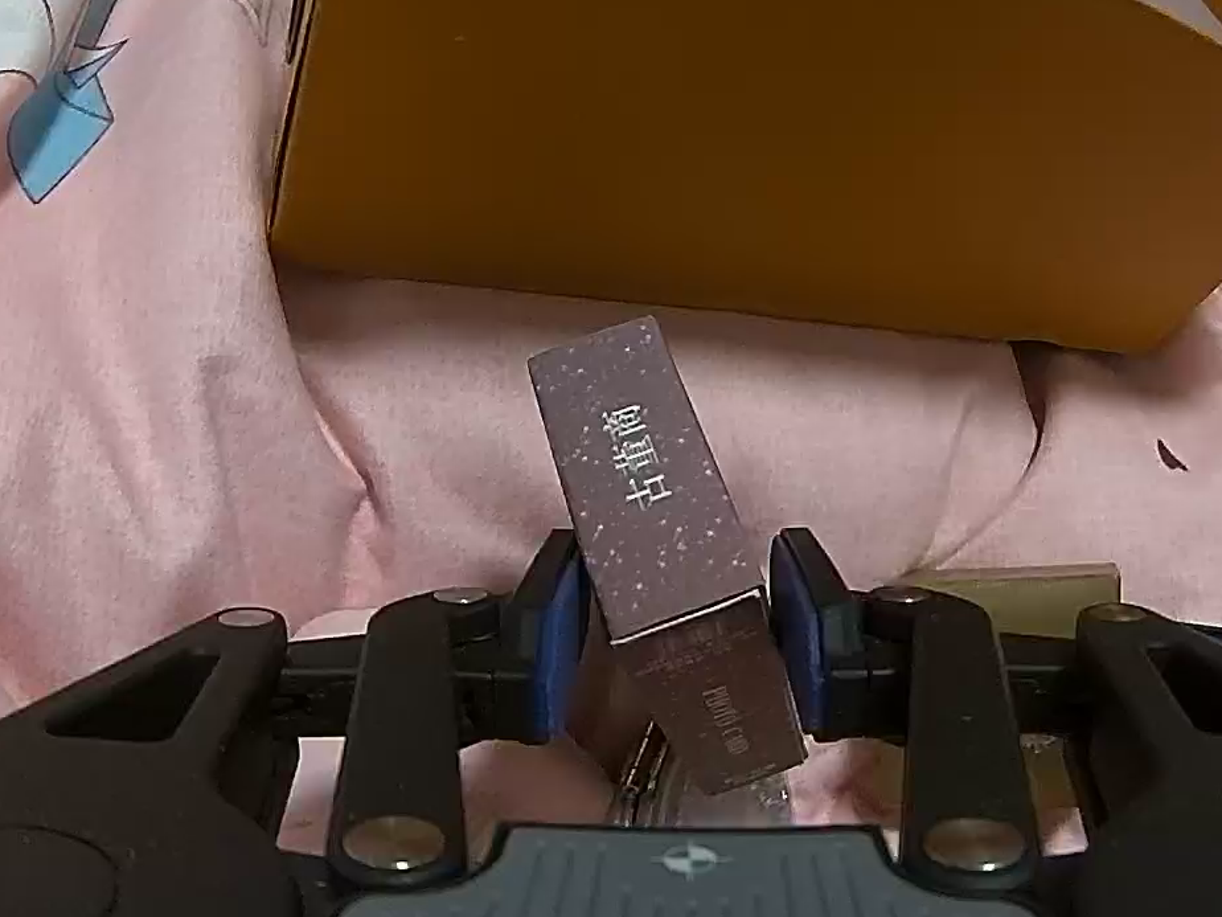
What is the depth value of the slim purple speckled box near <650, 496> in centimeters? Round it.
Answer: 14 cm
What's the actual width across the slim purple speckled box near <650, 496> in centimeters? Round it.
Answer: 2 cm
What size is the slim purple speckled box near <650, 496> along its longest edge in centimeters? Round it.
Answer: 8 cm
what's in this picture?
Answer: A black two-finger gripper with blue pads is around a small speckled carton over pink fabric, with a big brown-orange box behind it.
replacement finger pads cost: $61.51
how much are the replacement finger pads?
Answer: The replacement finger pads cost $61.51.
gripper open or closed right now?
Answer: It's partly open, with the jaws on either side of a small carton.
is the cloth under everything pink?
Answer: Yes, it's pink.
